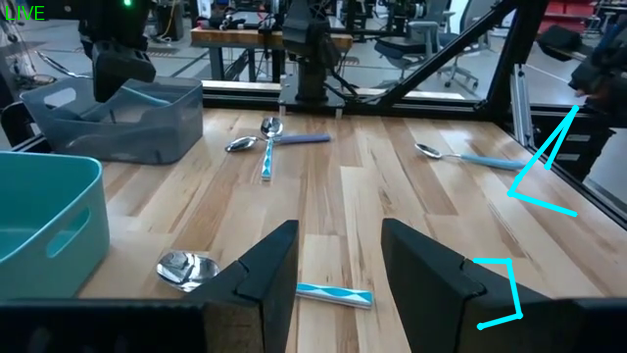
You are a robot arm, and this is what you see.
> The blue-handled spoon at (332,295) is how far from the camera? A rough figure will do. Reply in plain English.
About 25 cm.
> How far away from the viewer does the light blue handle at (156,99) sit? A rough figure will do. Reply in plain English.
The camera is 54 cm from the light blue handle at (156,99).
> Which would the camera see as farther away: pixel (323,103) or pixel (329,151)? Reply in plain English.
It's pixel (323,103).
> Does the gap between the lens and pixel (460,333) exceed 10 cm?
no
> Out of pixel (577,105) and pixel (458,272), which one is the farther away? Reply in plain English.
Looks like pixel (577,105).
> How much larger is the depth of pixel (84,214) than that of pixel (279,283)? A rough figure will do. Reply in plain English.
About 18 cm.
